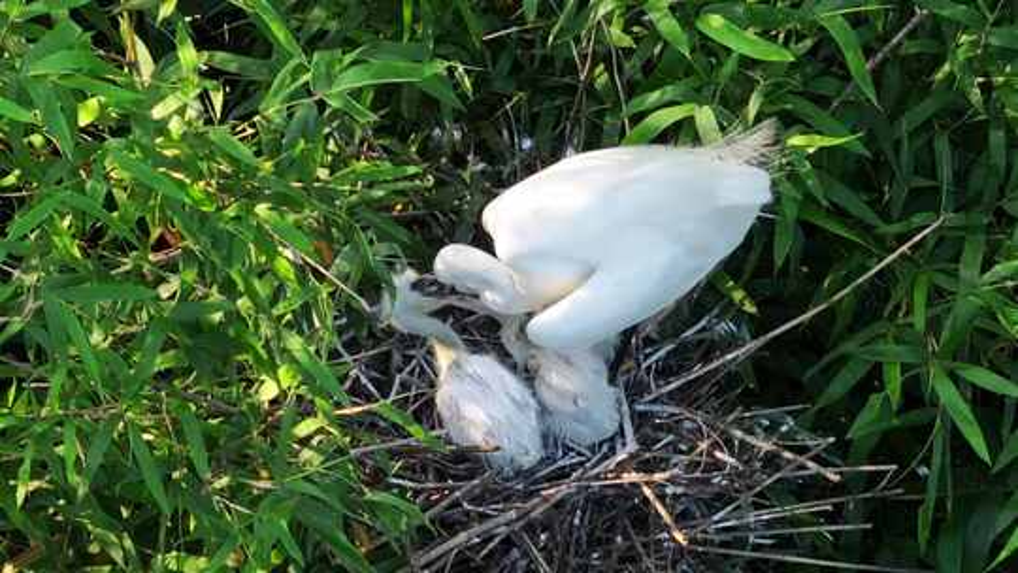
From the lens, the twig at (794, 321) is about 3.2 meters away.
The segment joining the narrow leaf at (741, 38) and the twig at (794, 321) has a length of 0.4 meters.
